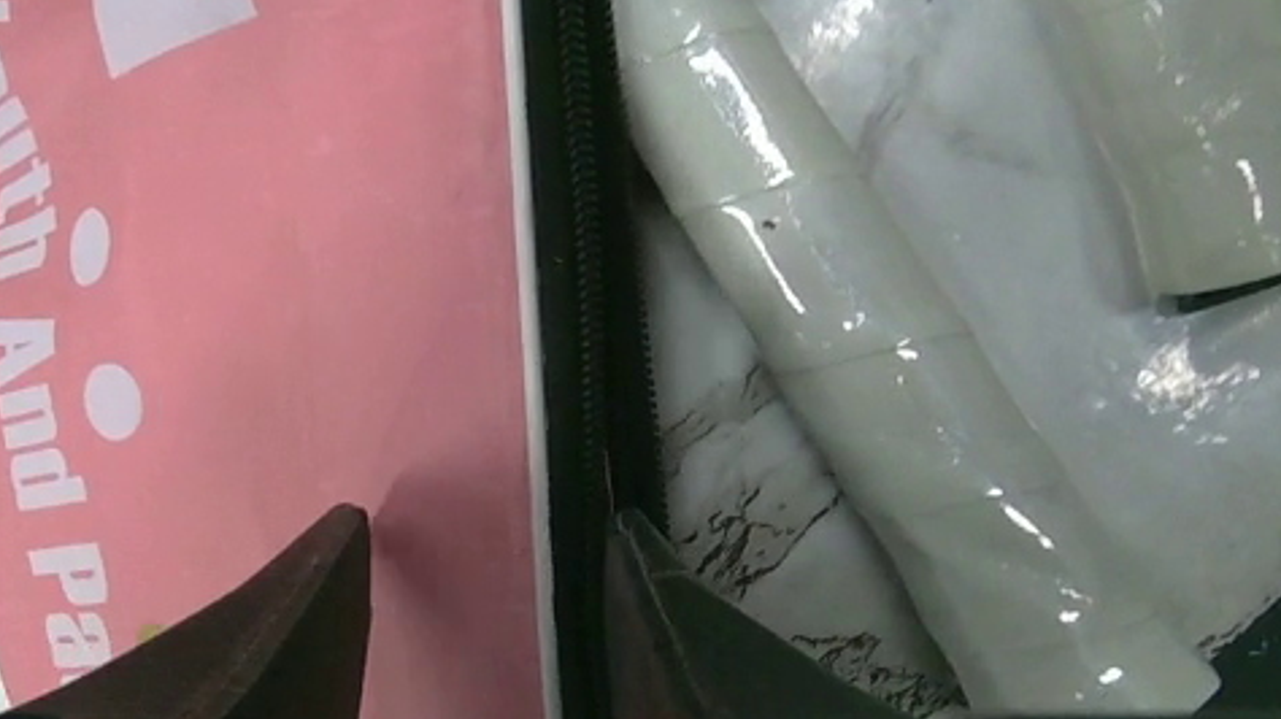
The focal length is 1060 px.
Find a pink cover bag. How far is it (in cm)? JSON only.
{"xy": [174, 50], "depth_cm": 16.6}
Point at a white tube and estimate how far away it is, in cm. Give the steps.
Pixel: (1031, 604)
Opposite edges: (760, 347), (909, 245)
Span in pixels = √((909 − 760)² + (347 − 245)²) = 181 px
Actual span ≈ 2.5 cm
Depth = focal length × actual span / span in pixels = 1060 × 2.5 / 181 = 14.6 cm
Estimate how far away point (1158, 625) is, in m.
0.136
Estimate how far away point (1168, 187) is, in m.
0.132
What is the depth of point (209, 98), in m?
0.165
